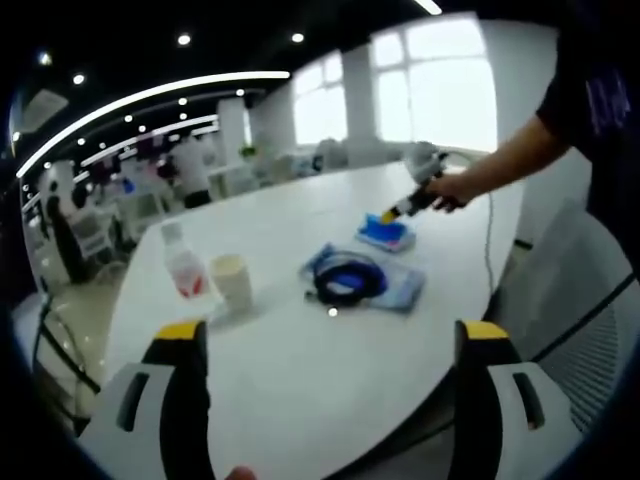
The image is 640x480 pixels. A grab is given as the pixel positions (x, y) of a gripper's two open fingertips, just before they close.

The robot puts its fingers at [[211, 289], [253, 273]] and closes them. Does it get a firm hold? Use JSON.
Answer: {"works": true}

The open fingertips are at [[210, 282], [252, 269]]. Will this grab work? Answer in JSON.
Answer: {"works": true}

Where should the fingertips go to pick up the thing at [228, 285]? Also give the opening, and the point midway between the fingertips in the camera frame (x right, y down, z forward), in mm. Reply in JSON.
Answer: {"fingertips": [[210, 288], [253, 272]], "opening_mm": 82, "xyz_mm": [-159, 74, 322]}

